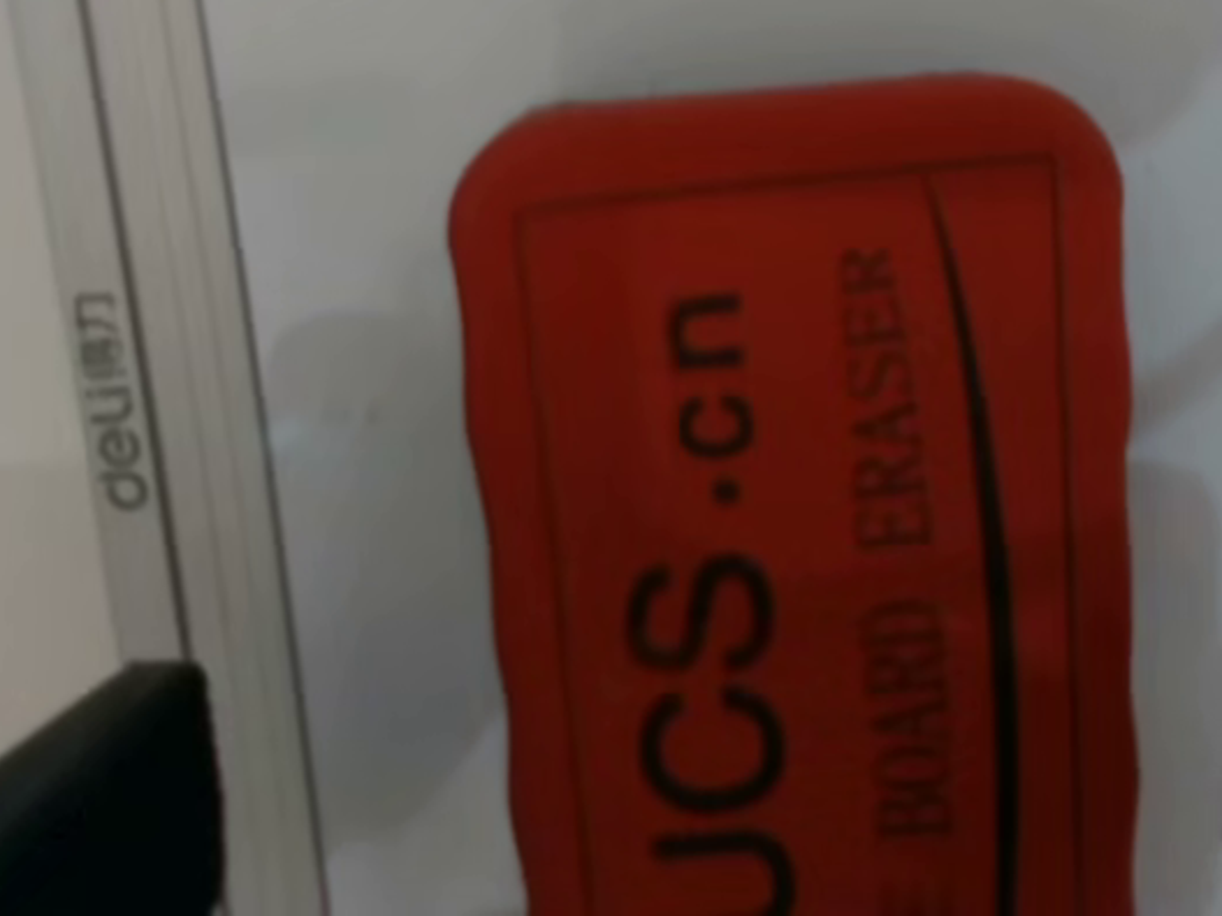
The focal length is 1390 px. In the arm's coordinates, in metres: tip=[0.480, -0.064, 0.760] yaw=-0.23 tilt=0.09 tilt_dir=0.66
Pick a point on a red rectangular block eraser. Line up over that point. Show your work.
Red rectangular block eraser: at (796, 502)
Where the gripper would land: (726, 709)
Offset right in the image ≈ 0.006 m
Offset up in the image ≈ 0.019 m
Image right, in the arm's axes = (cos(yaw), sin(yaw)) = (cos(-0.23), sin(-0.23)) = (0.974, -0.228)
Image up, in the arm's axes = (-sin(yaw), cos(yaw)) = (0.228, 0.974)
Move = offset right · image right + offset up · image up = 0.006 · (0.974, -0.228) + 0.019 · (0.228, 0.974) = (0.010, 0.017) m
Goal = tip + move = (0.480, -0.064) + (0.010, 0.017) = (0.490, -0.047) m
Length of the move = √(0.010² + 0.017²) = 0.01972 m
Lined up before moving (within 0.02 m)? 0.01972 < 0.02, so yes
